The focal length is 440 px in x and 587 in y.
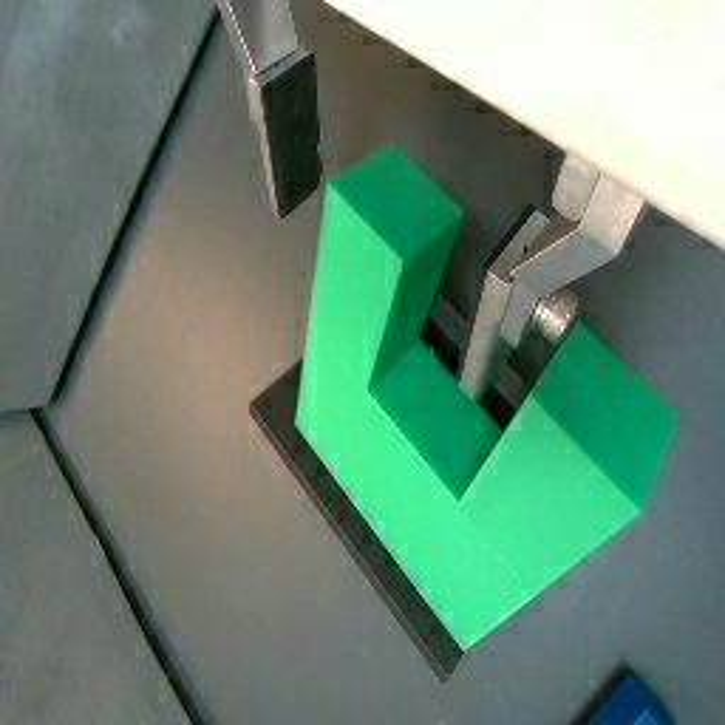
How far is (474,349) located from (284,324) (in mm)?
131

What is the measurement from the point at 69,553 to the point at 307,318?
0.200 meters

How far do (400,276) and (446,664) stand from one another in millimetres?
117

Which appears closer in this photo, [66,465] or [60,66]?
[60,66]

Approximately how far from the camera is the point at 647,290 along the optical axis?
174 mm

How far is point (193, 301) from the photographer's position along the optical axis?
0.267 meters

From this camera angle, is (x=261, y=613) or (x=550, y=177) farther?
(x=261, y=613)

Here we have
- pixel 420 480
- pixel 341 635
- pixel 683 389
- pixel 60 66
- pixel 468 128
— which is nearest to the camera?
pixel 420 480

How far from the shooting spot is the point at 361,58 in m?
0.225

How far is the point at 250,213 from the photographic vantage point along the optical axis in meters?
0.251

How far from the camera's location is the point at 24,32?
24.1 centimetres

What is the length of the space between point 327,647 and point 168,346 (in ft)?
0.534

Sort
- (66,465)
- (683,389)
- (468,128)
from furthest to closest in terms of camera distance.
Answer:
(66,465) → (468,128) → (683,389)

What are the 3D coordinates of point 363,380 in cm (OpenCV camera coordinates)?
(0.3, 0.5, 15.0)

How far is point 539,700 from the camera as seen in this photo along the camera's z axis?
188mm

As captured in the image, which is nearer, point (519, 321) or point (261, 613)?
point (519, 321)

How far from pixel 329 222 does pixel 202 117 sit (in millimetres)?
177

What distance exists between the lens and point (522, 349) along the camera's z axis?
192mm

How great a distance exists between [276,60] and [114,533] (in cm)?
26.2

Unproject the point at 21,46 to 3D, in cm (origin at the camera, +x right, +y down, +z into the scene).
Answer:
(-18.5, -13.1, 24.3)

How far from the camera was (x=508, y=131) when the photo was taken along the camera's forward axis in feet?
0.643

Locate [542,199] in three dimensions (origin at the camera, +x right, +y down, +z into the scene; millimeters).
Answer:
(81, -53, 190)

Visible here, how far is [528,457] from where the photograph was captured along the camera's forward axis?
0.364ft
